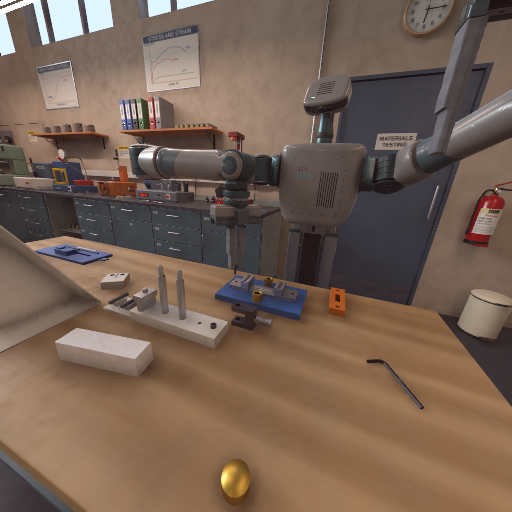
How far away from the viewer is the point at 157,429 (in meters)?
0.281

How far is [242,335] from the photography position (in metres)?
0.463

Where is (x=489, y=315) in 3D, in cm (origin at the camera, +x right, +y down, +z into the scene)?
(186.8, 47.6, 166.5)

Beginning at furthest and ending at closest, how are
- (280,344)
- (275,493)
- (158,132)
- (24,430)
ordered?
(158,132), (280,344), (24,430), (275,493)

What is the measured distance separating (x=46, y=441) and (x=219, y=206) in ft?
1.516

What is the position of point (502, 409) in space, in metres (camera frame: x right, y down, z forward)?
(0.394, 0.245, 0.333)

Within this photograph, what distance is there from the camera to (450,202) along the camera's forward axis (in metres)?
1.810

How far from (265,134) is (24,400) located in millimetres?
2427

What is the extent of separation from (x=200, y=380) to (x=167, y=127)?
280.4 centimetres

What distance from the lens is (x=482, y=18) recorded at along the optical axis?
0.655ft

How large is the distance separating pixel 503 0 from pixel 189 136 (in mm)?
2765

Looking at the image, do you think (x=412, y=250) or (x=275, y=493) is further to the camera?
(x=412, y=250)

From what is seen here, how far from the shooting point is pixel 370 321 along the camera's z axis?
536 mm

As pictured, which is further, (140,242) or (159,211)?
(140,242)

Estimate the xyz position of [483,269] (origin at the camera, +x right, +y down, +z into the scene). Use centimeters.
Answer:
(203.9, 12.1, 186.5)

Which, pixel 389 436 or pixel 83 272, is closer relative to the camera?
pixel 389 436

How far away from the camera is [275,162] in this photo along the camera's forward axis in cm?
82.0

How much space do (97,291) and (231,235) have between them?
430 millimetres

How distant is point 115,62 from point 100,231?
2072 millimetres

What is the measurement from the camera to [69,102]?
9.682 feet

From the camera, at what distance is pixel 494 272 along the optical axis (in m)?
1.844

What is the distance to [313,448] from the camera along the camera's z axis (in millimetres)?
270

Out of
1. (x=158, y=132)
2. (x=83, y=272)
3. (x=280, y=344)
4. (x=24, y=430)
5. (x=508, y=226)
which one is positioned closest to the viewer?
(x=24, y=430)
